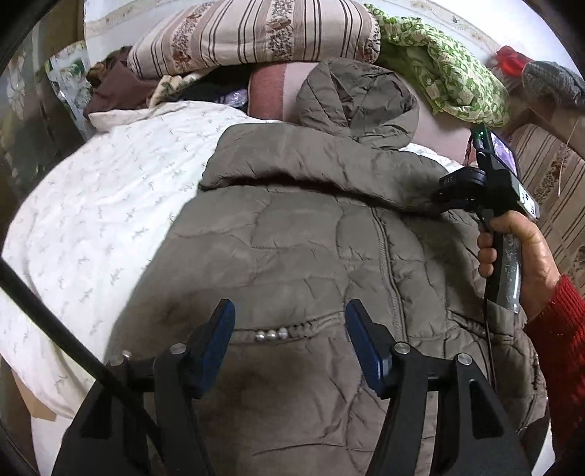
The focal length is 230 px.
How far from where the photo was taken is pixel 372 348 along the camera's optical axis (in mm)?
75

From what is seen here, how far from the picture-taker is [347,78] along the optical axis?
16.30 inches

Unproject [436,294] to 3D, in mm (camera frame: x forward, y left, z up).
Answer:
(207, -159, -54)

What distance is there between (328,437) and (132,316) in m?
0.19

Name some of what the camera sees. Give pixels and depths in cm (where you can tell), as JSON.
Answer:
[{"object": "quilted hooded coat", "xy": [311, 238], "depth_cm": 24.6}, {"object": "bed", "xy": [91, 219]}]

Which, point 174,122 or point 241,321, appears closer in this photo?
point 241,321

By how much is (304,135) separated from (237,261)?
0.22 meters

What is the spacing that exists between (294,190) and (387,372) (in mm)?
261

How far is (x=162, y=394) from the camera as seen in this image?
0.162 ft

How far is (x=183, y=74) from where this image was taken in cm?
47.5

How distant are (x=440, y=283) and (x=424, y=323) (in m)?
0.06

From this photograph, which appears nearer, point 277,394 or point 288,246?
point 277,394

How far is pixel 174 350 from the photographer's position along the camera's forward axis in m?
0.07

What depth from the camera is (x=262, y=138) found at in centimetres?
31.4

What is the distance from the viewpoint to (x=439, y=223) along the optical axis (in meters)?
0.29

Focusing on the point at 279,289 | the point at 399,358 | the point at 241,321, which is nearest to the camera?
the point at 399,358

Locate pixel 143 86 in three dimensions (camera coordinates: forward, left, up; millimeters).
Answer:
(411, 420, 450)

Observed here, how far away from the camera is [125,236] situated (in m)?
0.24
